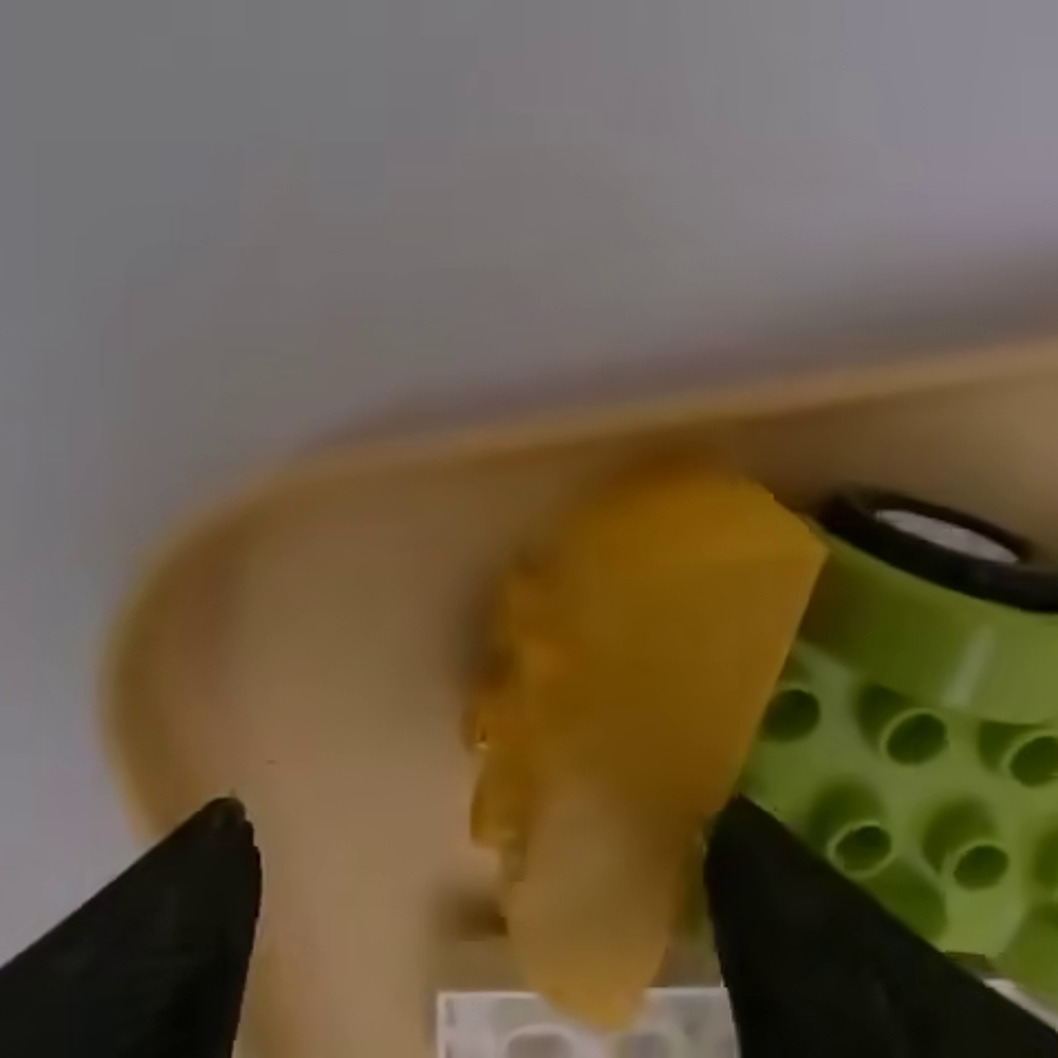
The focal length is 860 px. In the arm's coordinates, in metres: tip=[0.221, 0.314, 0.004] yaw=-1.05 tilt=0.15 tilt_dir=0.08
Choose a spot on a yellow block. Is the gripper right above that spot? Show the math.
Yellow block: at (644, 704)
Going straight down, the gripper lands at: (471, 771)
Offset right in the image ≈ 0.018 m
Offset up in the image ≈ 0.016 m
Image right, in the arm's axes = (cos(yaw), sin(yaw)) = (cos(-1.05), sin(-1.05)) = (0.498, -0.867)
Image up, in the arm's axes = (-sin(yaw), cos(yaw)) = (0.867, 0.498)
Move = offset right × image right + offset up × image up = 0.018 × (0.498, -0.867) + 0.016 × (0.867, 0.498) = (0.023, -0.008) m
Goal = tip + move = (0.221, 0.314) + (0.023, -0.008) = (0.244, 0.306) m
Length of the move = √(0.023² + (-0.008)²) = 0.024 m
Lined up (within 0.02 m)? 0.024 ≥ 0.02, so no
